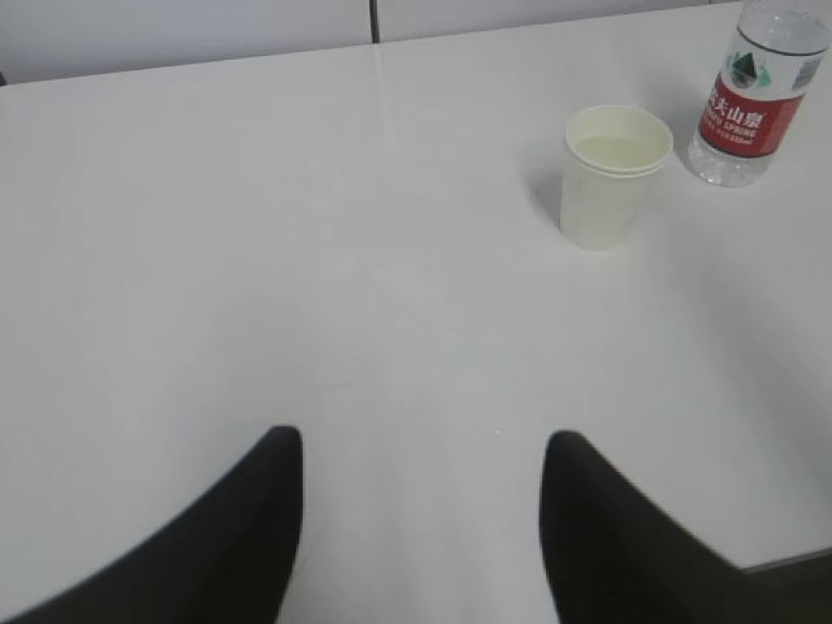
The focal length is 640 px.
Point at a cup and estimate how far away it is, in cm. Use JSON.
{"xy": [611, 176], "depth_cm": 40.5}
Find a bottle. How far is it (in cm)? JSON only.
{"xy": [758, 98], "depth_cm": 45.6}
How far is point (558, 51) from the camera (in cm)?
65.2
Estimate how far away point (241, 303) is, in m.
0.441
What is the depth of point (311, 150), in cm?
55.1
